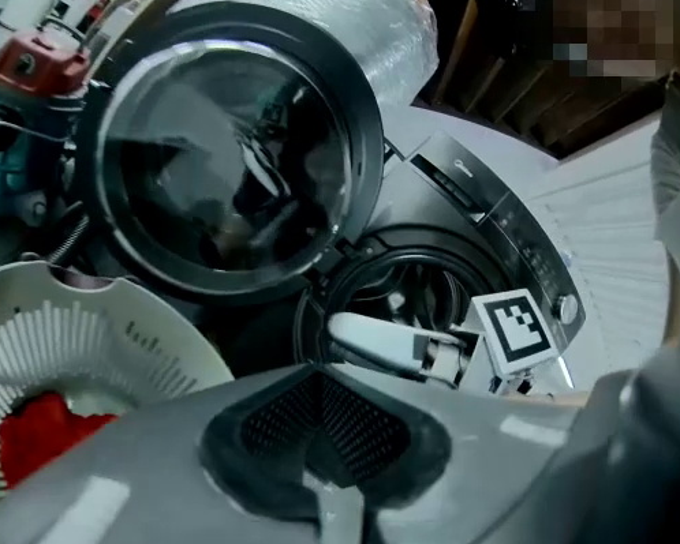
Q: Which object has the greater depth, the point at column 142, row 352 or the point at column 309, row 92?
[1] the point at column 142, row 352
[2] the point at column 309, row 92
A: [1]
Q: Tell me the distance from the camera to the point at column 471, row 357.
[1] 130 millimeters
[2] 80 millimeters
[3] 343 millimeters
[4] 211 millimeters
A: [1]
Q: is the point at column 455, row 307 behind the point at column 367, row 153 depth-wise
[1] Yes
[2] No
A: [1]
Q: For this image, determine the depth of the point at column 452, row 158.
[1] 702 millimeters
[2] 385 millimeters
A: [2]
